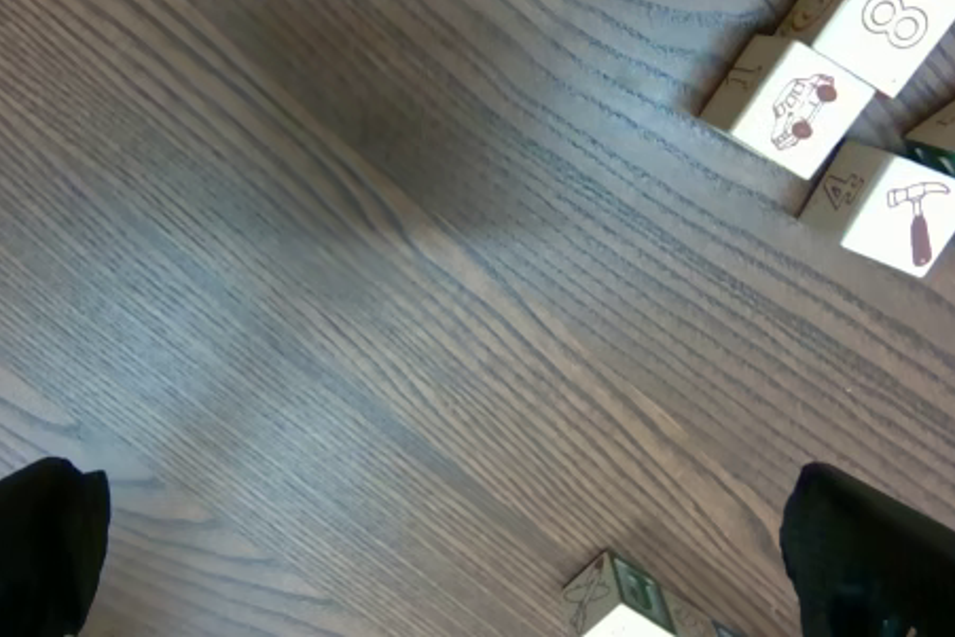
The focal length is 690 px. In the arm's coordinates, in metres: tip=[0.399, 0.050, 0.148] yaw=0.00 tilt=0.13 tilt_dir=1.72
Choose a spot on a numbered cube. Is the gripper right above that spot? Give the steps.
Numbered cube: pixel (877, 9)
Spot straight below the gripper: (428, 212)
Error right in the image ~ 0.122 m
Error up in the image ~ 0.068 m
Image right, in the arm's axes = (cos(yaw), sin(yaw)) = (cos(0.00), sin(0.00)) = (1.000, 0.000)
Image up, in the arm's axes = (-sin(yaw), cos(yaw)) = (0.000, 1.000)
Move = error right * image right + error up * image up = 0.122 * (1.000, 0.000) + 0.068 * (0.000, 1.000) = (0.122, 0.068) m
Target = tip + move = (0.399, 0.050) + (0.122, 0.068) = (0.521, 0.118) m
Length of the move = sqrt(0.122**2 + 0.068**2) = 0.140 m
Lined up (within 0.02 m)? 0.140 >= 0.02, so no
